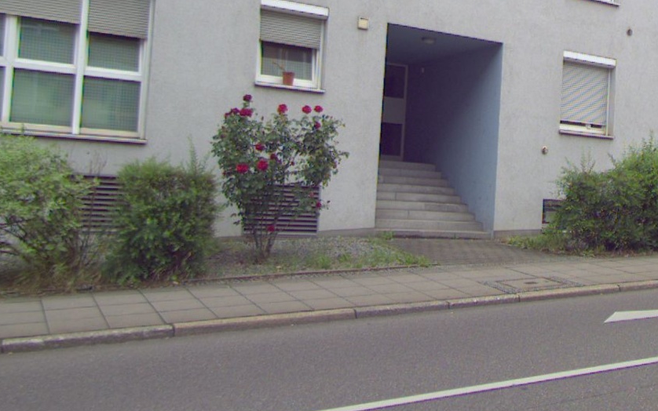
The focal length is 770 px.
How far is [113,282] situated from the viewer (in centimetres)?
957

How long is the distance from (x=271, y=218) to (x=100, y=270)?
8.28 ft

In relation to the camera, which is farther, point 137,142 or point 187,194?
point 137,142

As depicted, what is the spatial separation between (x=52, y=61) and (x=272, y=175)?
11.9 ft

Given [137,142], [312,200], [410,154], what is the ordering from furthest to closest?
[410,154] > [137,142] > [312,200]

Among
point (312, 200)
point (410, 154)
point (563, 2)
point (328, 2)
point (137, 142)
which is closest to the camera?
point (312, 200)

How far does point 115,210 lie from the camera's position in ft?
31.8

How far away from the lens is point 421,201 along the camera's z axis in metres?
15.2

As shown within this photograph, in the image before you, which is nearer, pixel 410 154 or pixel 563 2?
pixel 563 2

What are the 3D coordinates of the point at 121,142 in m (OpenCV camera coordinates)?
(-3.03, -0.93, 12.16)

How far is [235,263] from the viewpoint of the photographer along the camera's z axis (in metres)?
10.8

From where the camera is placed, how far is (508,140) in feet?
48.2

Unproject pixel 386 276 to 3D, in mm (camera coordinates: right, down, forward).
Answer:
(750, 863, 9901)

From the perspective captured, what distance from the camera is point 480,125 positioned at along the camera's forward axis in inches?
589

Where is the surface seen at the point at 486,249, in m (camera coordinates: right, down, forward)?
(2.52, 0.68, 12.22)

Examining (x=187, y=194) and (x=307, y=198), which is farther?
(x=307, y=198)

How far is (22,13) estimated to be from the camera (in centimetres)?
1191

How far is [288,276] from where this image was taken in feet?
32.7

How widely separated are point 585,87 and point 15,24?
1044 cm

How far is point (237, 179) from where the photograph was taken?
1096 centimetres

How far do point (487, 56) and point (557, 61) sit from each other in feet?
4.96

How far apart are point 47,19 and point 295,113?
388cm

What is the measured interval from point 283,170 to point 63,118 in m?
3.36
